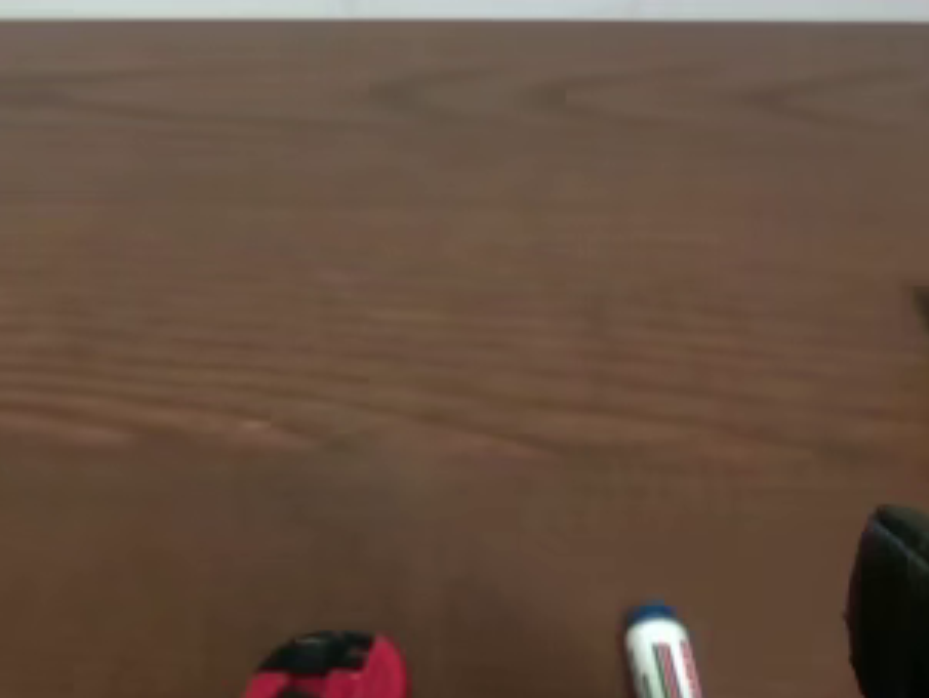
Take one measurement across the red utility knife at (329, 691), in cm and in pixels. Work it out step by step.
Actual size ≈ 3.9 cm
Endpoints: (244, 691), (404, 691)
Apparent size = 404 - 244 = 160 px
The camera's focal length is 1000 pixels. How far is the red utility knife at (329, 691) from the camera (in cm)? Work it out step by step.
Distance from the camera = focal length * actual size / apparent size = 1000 * 3.9 / 160 = 24.4 cm
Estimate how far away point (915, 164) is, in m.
0.461
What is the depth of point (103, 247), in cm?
42.2
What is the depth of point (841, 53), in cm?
55.9
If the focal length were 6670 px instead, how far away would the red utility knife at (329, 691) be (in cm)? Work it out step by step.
Distance from the camera = focal length * actual size / apparent size = 6670 * 3.9 / 160 = 162.6 cm
